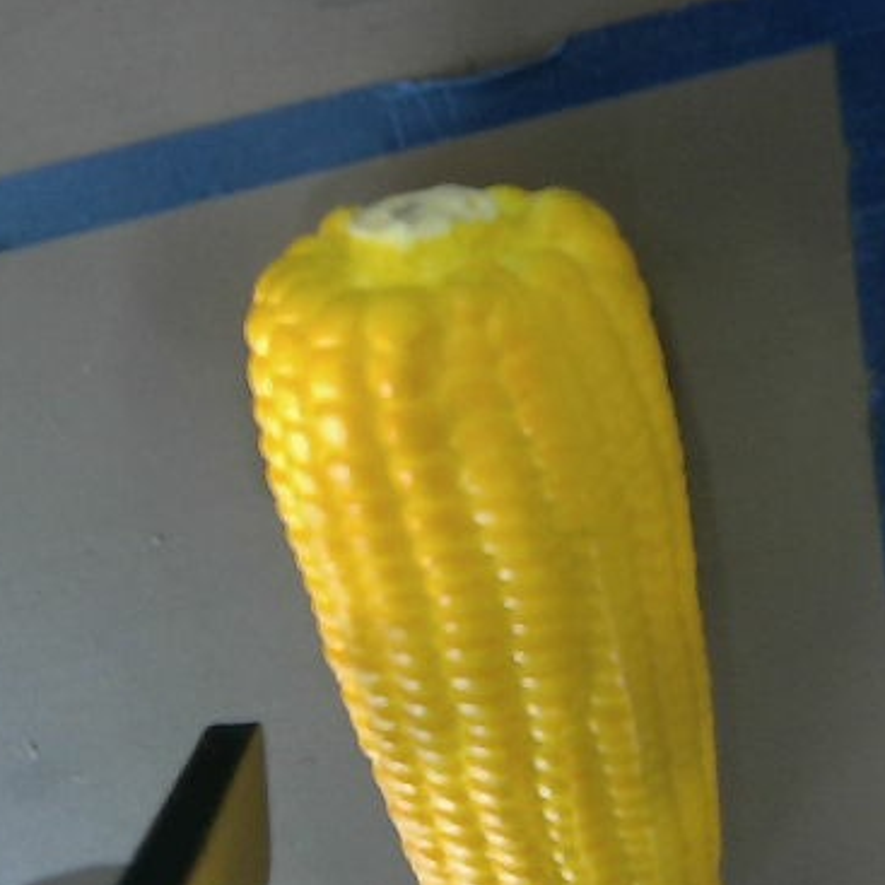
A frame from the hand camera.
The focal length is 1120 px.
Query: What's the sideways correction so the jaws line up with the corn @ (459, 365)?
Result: left: 1.8 centimeters
